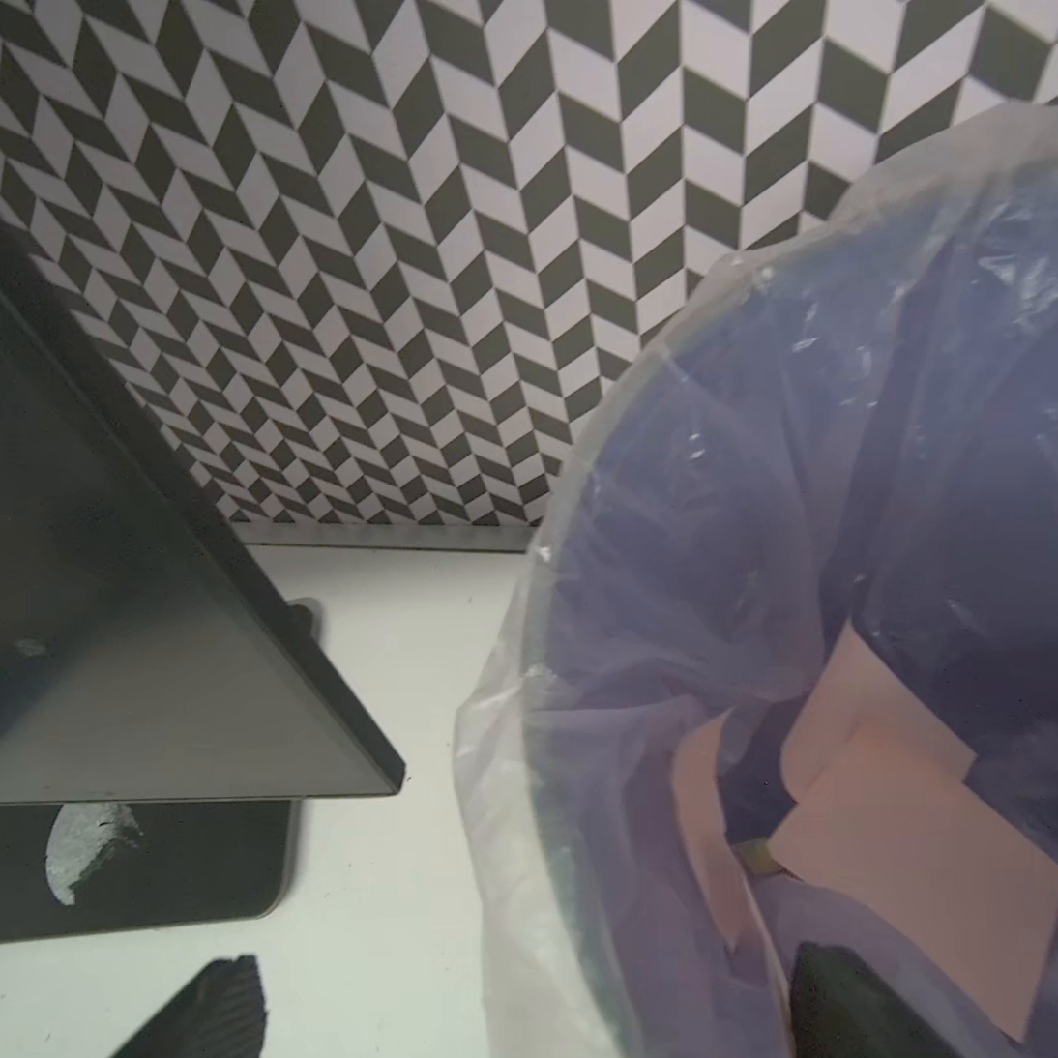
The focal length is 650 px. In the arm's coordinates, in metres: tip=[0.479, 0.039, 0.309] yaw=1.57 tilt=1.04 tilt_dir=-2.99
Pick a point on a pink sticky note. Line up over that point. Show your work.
Pink sticky note: at (891, 836)
Spot straight below the gripper: (495, 981)
Gap right in the image ≈ 0.115 m
Gap up in the image ≈ 0.050 m
Image right, in the arm's axes = (cos(yaw), sin(yaw)) = (cos(1.57), sin(1.57)) = (0.001, 1.000)
Image up, in the arm's axes = (-sin(yaw), cos(yaw)) = (-1.000, 0.001)
Move = gap right × image right + gap up × image up = 0.115 × (0.001, 1.000) + 0.050 × (-1.000, 0.001) = (-0.050, 0.115) m
Target = tip + move = (0.479, 0.039) + (-0.050, 0.115) = (0.429, 0.154) m
Distance to move = √((-0.050)² + 0.115²) = 0.125 m
Lined up already (within 0.02 m)? 0.125 ≥ 0.02, so no
